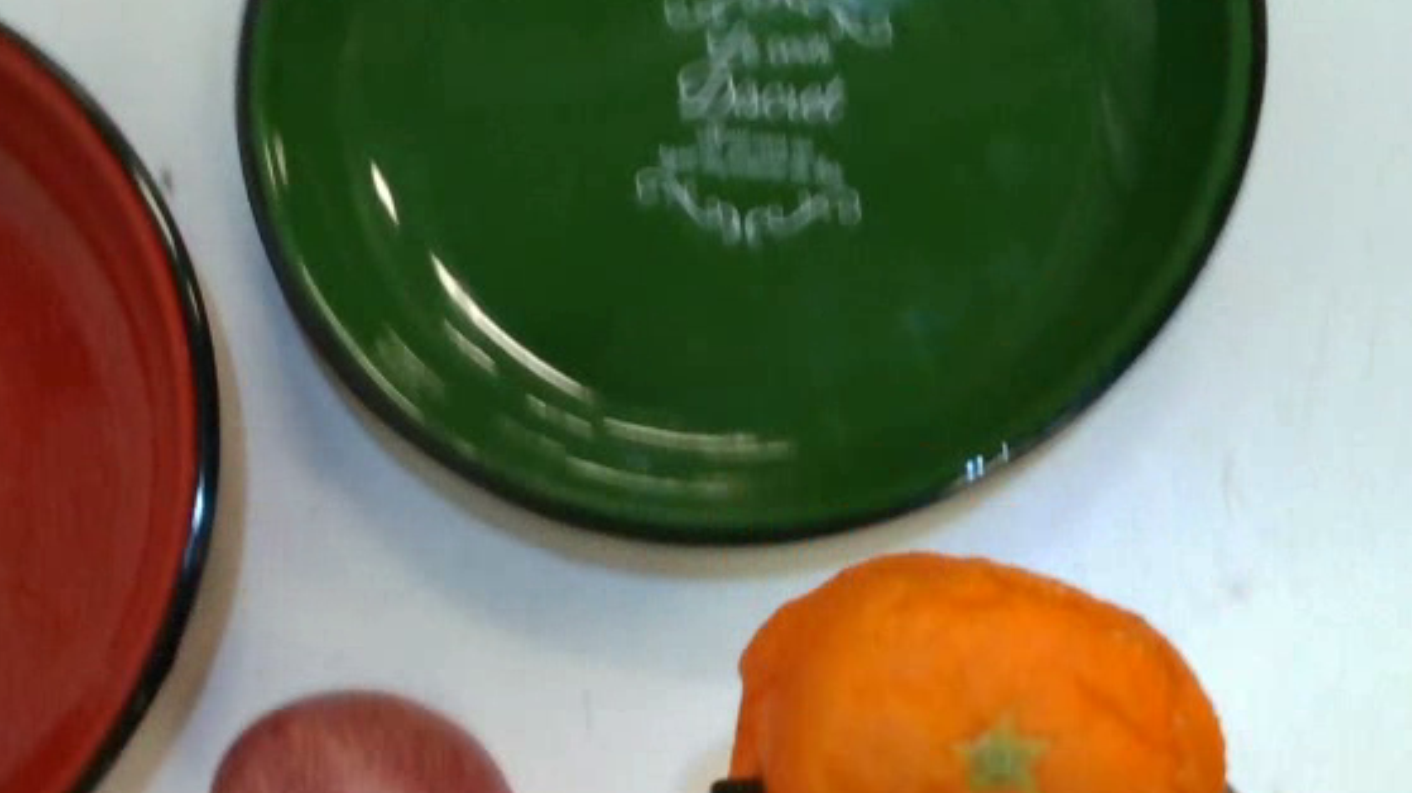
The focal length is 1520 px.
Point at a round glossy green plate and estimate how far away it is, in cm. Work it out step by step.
Position in the image: (751, 248)
Opposite edges: (271, 262), (1203, 262)
Size in pixels = 1203 - 271 = 932 px
Actual size ≈ 20.4 cm
Depth = focal length * actual size / size in pixels = 1520 * 20.4 / 932 = 33.3 cm
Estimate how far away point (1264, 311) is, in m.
0.35
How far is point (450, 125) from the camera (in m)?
0.37
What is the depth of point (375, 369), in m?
0.34
